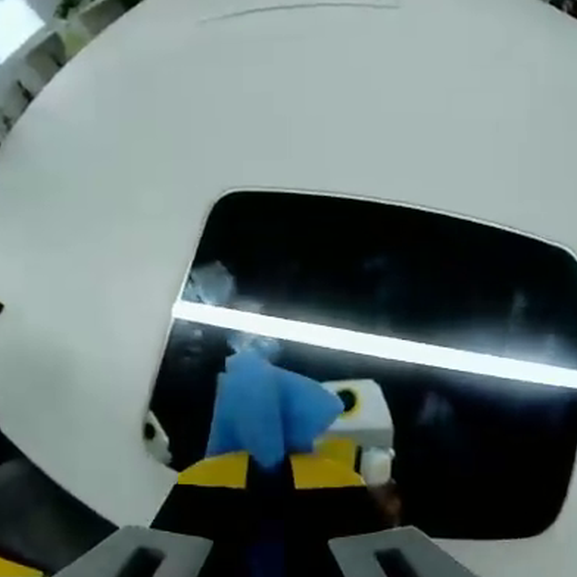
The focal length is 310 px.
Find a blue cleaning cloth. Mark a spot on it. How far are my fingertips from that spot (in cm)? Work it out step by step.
Where the fingertips would meet: pixel (280, 440), depth ~ 12.8 cm
Blue cleaning cloth: pixel (271, 411), depth ~ 10.8 cm
Forward = object depth - fingertip depth = 10.8 - 12.8 = -2.0 cm
Right of the fingertips ~ -0.5 cm
Down from the fingertips ~ -2.0 cm
Distance = sqrt(forward**2 + right**2 + down**2) = sqrt((-2.0)**2 + (-0.5)**2 + (-2.0)**2) = 2.9 cm
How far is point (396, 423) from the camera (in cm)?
12.2
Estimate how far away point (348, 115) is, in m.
0.183
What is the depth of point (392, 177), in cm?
16.0
